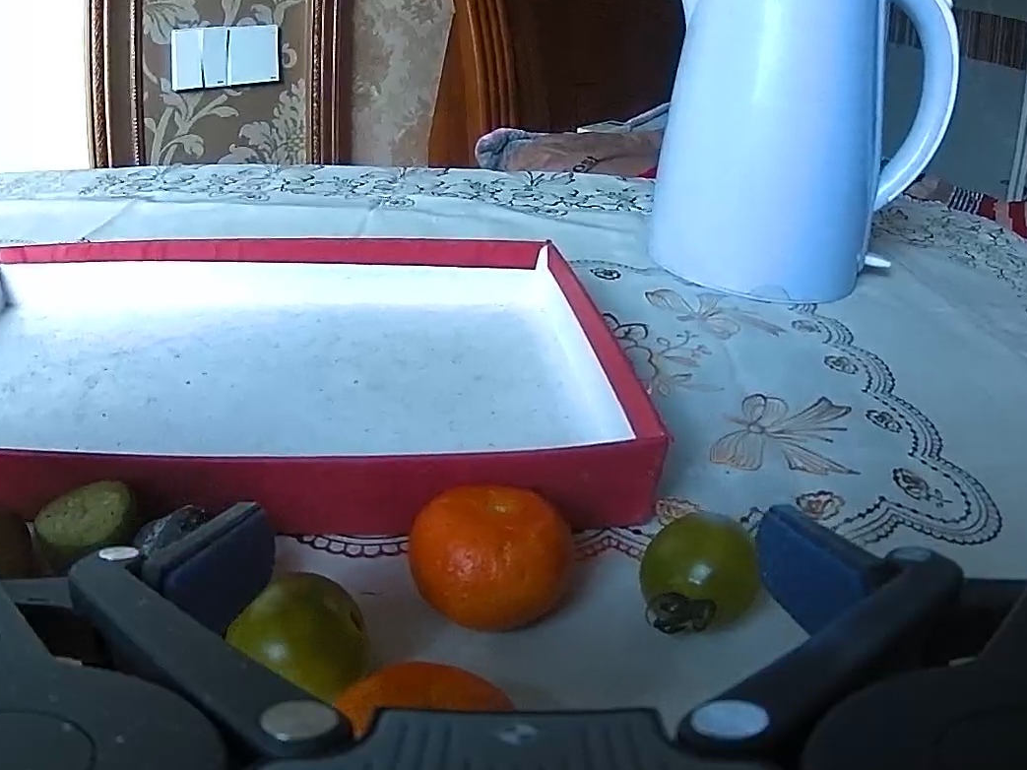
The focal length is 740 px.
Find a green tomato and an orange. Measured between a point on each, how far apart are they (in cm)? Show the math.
Green tomato: pixel (697, 567), depth ≈ 18.0 cm
Orange: pixel (489, 549), depth ≈ 18.0 cm
Offset across the image ≈ 5.4 cm
Depth offset = 18.0 − 18.0 = 0.0 cm
Distance = √(offset across the image² + depth offset²) = √(5.4² + 0.0²) = 5.4 cm
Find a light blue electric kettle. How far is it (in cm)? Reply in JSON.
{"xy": [774, 180], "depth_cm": 41.9}
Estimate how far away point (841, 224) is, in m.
0.431
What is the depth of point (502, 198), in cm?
61.1
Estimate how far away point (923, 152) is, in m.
0.439
